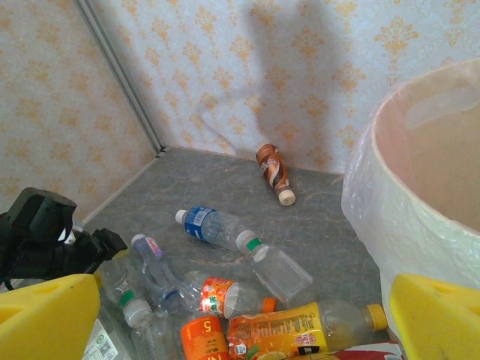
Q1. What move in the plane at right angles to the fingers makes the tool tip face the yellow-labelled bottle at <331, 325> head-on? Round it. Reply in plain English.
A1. Correction is 11 cm to the right and 25 cm down.

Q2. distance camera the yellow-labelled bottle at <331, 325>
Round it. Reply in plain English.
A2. Approximately 37 cm.

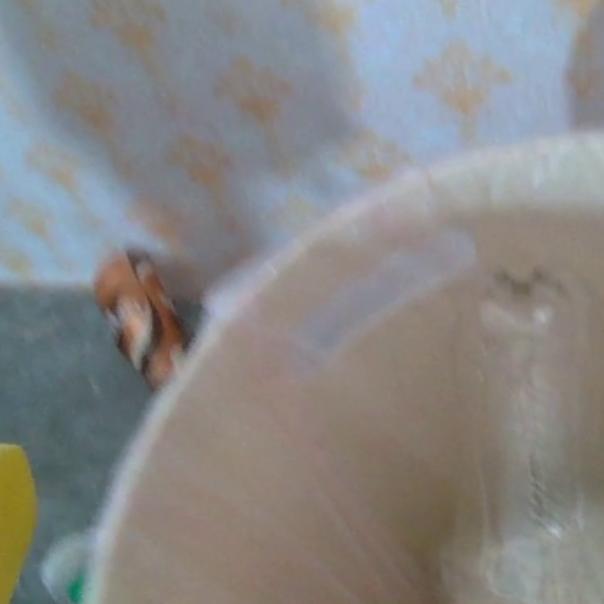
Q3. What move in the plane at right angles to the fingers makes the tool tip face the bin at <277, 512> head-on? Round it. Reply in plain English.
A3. Correction is 3 cm to the left and 12 cm down.

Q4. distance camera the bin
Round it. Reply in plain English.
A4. Approximately 23 cm.

